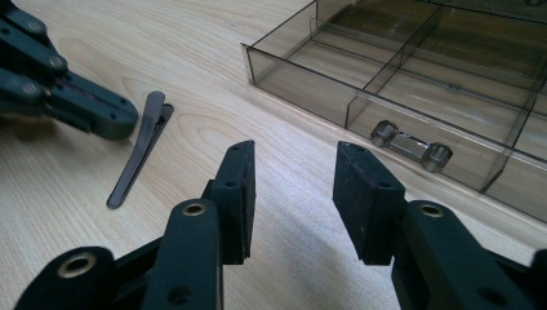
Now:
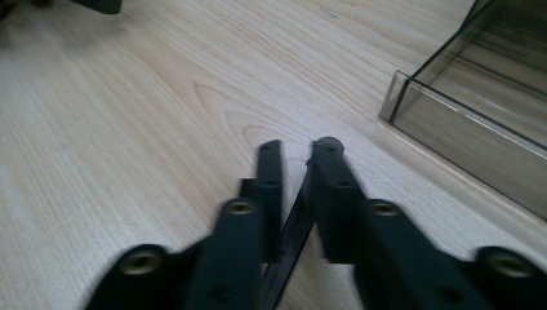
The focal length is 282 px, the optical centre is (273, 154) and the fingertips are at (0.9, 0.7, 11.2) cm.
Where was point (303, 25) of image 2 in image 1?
[210, 33]
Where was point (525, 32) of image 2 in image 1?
[362, 22]
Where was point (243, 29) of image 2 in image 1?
[165, 40]
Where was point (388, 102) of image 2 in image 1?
[247, 68]
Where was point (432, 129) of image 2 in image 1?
[284, 86]
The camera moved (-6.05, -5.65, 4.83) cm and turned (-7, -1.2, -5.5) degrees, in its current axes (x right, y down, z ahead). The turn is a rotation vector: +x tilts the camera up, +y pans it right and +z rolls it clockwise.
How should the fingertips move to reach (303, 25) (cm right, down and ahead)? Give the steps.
Match in image 1: (210, 33)
Lens distortion: small
With the camera's turn undone = (210, 33) rotated by (7, 1.2, 5.5) degrees = (227, -15)
Shift in x = 227 - 303 = -76 px
Pixels from centre = 227 - 273 = -46 px
Depth = (focal length * move right - pixels from centre * move ahead) / shift = (282 * (-6.05) - (-46) * 4.83) / (-76) = (-1706.1 - (-222.18)) / (-76) = -1483.92 / (-76) = 19.5 cm
Right of the camera: about 2.2 cm
Down from the camera: about -9.1 cm
Offset = (right, down, depth) - fingertips = (2.2, -9.1, 19.5) - (0.9, 0.7, 11.2) = (1.3, -9.8, 8.3) cm
Between the fingers? no
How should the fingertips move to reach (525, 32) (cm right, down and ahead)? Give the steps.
Match in image 1: (362, 22)
Lens distortion: small
With the camera's turn undone = (362, 22) rotated by (7, 1.2, 5.5) degrees = (390, -14)
Shift in x = 390 - 525 = -135 px
Pixels from centre = 390 - 273 = 117 px
Depth = (focal length * move right - pixels from centre * move ahead) / shift = (282 * (-6.05) - 117 * 4.83) / (-135) = (-1706.1 - 565.11) / (-135) = -2271.21 / (-135) = 16.8 cm
Right of the camera: about 15.2 cm
Down from the camera: about -7.4 cm
Offset = (right, down, depth) - fingertips = (15.2, -7.4, 16.8) - (0.9, 0.7, 11.2) = (14.3, -8.1, 5.6) cm
Between the fingers? no
